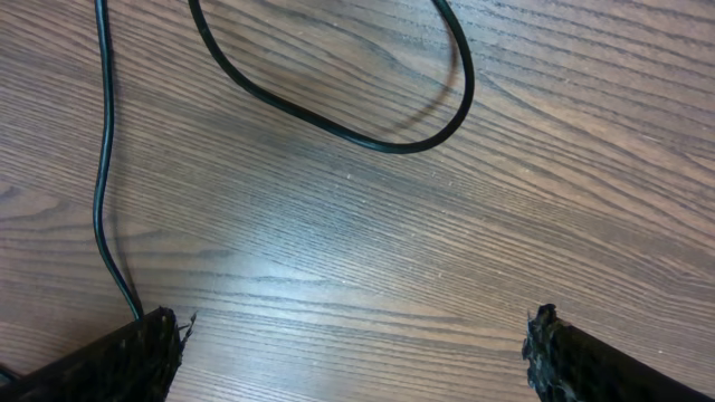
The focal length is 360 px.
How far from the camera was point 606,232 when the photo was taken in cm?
24.6

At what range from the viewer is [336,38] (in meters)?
0.199

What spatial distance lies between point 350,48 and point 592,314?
0.260 meters

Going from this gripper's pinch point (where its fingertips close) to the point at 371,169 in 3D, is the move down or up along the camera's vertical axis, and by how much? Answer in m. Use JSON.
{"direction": "up", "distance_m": 0.054}

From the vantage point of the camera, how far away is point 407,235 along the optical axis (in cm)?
24.7

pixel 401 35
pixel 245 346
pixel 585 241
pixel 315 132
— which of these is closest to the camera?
pixel 401 35

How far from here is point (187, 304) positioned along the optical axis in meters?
0.271

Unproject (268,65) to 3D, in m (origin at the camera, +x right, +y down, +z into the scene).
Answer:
(-0.051, -0.077, 0.205)

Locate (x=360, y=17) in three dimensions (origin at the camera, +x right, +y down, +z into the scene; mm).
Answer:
(1, -100, 195)

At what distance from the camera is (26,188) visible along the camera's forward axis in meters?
0.235

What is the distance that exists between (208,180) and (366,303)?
141mm

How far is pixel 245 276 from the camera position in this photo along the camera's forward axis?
0.261 m

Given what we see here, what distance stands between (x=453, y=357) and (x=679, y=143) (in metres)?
0.214

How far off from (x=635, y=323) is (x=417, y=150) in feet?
0.809

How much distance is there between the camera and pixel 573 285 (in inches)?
10.34

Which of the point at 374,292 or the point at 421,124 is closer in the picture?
the point at 421,124

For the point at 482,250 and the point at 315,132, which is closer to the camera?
the point at 315,132

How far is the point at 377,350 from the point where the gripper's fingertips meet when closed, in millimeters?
211

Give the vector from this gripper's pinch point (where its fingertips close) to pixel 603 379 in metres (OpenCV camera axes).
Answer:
(0.048, 0.001, -0.026)

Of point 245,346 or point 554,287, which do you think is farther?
point 245,346

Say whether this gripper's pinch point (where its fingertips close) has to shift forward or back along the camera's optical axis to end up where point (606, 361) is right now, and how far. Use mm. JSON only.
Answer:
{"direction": "back", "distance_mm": 26}

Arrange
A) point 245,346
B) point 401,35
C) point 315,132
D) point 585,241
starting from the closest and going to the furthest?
1. point 401,35
2. point 315,132
3. point 585,241
4. point 245,346

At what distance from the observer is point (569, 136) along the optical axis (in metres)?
0.220

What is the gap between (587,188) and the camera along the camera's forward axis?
233 millimetres

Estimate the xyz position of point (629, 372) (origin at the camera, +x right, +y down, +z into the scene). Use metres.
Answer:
(0.048, 0.031, 0.064)

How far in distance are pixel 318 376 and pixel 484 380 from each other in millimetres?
138

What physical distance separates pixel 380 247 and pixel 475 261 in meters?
0.068
